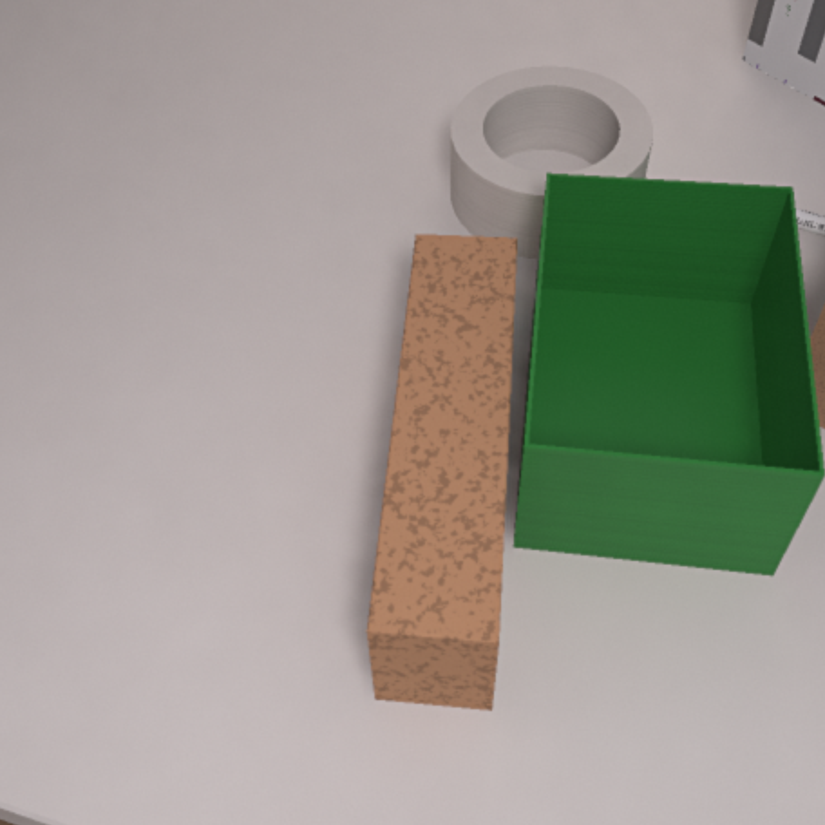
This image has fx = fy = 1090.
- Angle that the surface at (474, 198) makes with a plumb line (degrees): 0°
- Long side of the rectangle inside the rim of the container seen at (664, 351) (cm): 16.2 centimeters
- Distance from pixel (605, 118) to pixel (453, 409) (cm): 25.0 centimeters
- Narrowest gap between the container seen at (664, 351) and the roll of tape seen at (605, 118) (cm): 2.2 centimeters
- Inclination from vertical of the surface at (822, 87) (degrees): 0°
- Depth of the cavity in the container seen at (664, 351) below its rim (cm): 8.1 centimeters
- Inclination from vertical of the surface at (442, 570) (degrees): 90°
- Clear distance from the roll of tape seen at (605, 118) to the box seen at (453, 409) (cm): 5.4 centimeters
